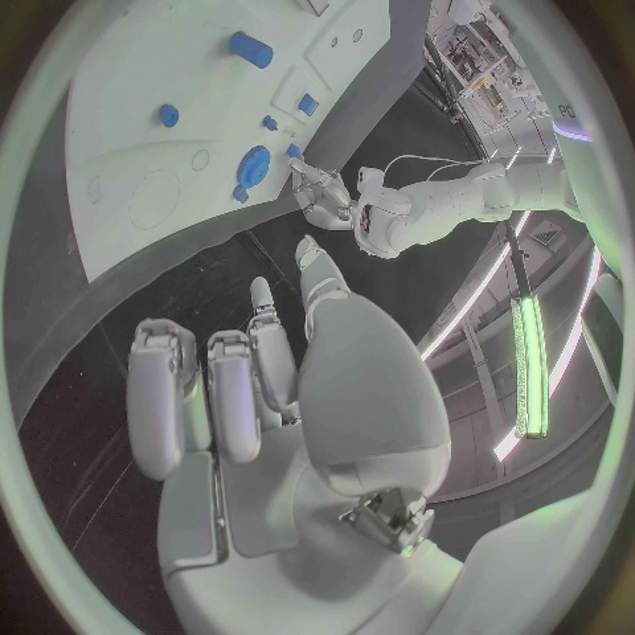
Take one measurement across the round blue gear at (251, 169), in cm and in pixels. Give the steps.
True size ≈ 6.0 cm
Edge pixels: (241, 186), (266, 148)
Size in pixels = √((266 - 241)² + (186 - 148)²) = 45 px
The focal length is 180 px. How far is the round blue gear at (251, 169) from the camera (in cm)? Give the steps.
Distance = focal length · true size / size in pixels = 180 · 6.0 / 45 = 24.0 cm
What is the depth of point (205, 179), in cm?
17.8
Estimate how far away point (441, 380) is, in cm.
221.2
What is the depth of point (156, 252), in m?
0.184
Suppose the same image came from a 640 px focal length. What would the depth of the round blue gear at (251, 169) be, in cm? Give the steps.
Distance = focal length · true size / size in pixels = 640 · 6.0 / 45 = 85.3 cm
